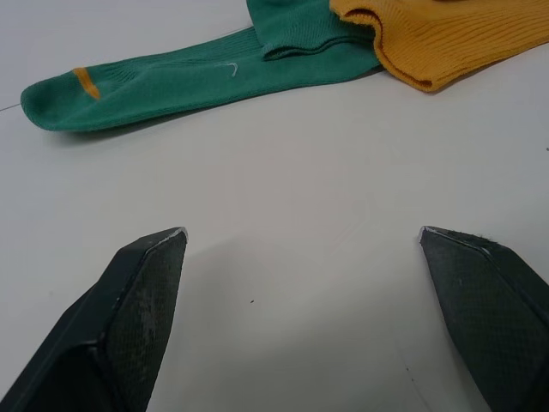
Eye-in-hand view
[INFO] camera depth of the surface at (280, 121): 15.5 centimeters
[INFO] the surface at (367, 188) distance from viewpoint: 12.0 centimeters
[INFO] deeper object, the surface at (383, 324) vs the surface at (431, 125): the surface at (431, 125)
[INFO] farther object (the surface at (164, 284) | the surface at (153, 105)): the surface at (153, 105)
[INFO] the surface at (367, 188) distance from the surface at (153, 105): 12.0 centimeters
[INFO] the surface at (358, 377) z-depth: 8.4 centimeters
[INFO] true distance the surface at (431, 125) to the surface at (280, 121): 6.4 centimeters
